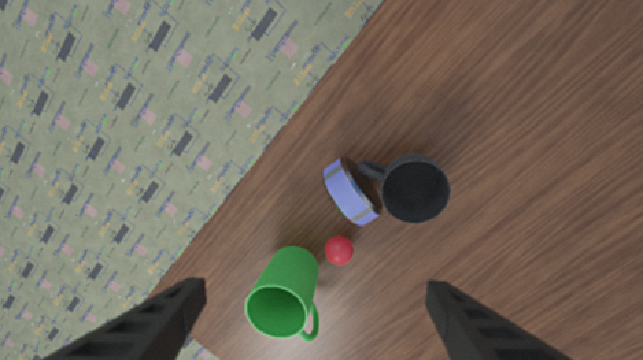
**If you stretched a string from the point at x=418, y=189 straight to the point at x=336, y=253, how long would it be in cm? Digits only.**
13.8

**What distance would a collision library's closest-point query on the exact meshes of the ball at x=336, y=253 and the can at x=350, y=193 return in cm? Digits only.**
4.4

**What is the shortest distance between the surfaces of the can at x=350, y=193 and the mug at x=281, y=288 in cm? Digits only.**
10.2

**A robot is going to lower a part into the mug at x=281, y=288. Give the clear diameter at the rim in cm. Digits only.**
7.7

